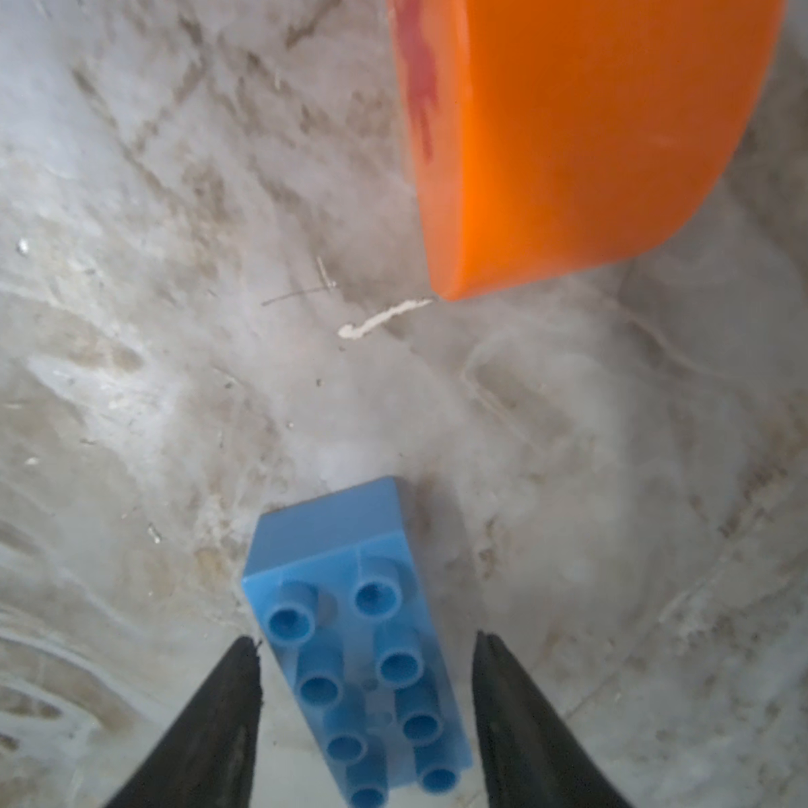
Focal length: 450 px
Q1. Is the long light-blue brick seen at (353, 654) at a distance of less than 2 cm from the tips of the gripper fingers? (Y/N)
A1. Y

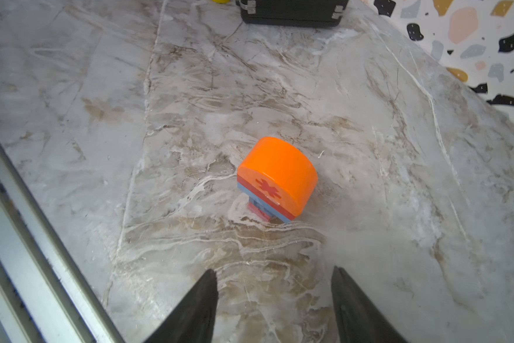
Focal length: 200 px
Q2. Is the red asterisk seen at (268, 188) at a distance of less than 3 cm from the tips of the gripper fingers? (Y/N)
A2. N

